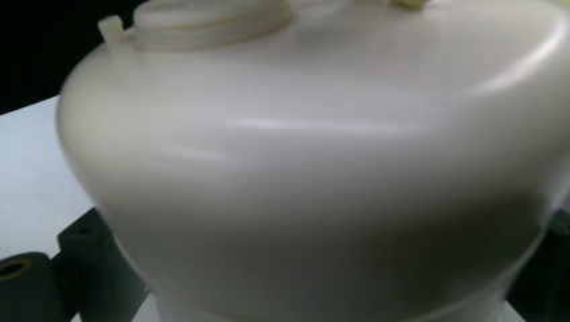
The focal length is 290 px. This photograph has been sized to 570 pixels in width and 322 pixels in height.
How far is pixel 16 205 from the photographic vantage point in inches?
7.66

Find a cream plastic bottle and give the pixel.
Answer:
(323, 167)

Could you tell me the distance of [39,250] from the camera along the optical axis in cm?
16.5

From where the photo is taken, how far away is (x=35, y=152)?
0.808 ft

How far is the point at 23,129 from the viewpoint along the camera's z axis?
281 mm

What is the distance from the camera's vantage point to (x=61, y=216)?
0.184m

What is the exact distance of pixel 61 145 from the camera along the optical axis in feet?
0.824
